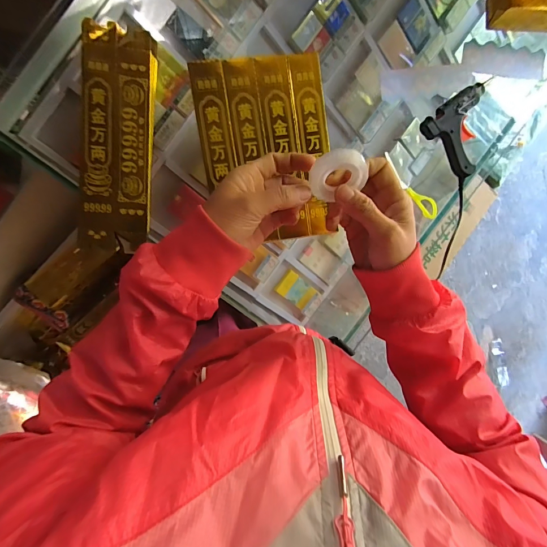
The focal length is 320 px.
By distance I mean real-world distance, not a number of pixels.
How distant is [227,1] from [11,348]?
1021mm

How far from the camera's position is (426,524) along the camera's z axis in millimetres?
183

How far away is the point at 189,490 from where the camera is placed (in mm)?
176

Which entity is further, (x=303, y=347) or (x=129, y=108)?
(x=129, y=108)

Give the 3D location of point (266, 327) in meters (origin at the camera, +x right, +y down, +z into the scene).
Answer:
(-0.009, 0.075, 0.434)

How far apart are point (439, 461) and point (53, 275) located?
0.90m

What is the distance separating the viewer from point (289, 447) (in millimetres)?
207

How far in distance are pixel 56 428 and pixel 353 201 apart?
31.9cm

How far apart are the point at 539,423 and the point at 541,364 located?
0.993ft

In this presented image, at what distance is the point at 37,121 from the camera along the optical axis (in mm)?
461

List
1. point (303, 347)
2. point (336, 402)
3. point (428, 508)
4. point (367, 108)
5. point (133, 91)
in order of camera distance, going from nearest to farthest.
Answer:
point (428, 508)
point (336, 402)
point (303, 347)
point (133, 91)
point (367, 108)

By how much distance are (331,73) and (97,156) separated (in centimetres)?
41.1

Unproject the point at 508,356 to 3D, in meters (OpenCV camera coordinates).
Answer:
(1.094, 0.386, 1.453)

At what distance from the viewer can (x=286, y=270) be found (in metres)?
0.67

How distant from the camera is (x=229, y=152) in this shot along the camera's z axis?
1.395 feet

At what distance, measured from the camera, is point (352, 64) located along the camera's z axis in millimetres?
583

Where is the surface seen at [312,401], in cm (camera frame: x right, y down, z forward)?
(3.2, 10.5, 25.5)

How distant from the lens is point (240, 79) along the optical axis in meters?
0.42

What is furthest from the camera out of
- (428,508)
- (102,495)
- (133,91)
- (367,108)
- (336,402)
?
(367,108)

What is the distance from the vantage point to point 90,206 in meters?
0.42

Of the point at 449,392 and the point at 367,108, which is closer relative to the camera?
the point at 449,392

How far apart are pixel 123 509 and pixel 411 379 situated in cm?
28.2
